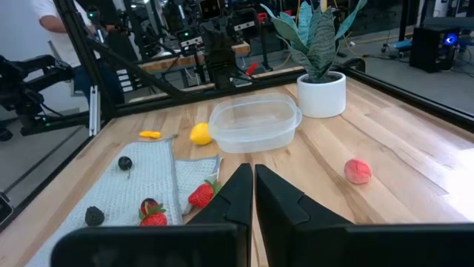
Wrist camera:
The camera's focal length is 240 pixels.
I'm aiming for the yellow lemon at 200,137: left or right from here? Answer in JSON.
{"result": "left"}
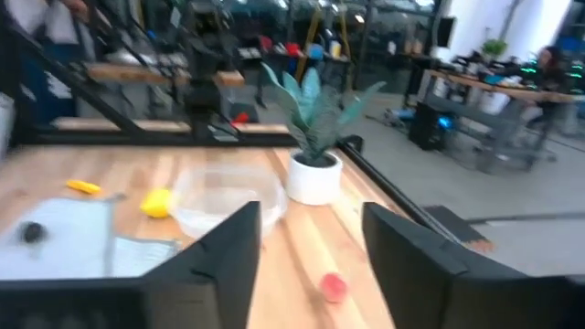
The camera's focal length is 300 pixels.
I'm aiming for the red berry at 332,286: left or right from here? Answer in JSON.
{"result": "right"}
